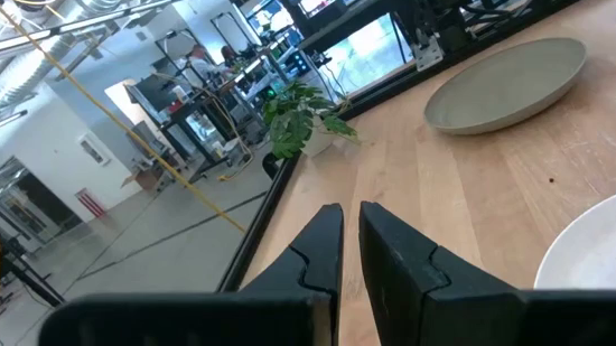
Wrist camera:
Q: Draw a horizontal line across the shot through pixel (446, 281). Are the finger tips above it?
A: yes
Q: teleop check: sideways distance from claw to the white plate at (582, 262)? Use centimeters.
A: right by 16.0 centimeters
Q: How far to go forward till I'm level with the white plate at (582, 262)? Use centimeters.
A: 9.3 centimeters
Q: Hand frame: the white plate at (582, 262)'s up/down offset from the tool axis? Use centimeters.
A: down by 9.0 centimeters
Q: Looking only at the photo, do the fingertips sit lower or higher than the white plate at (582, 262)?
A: higher
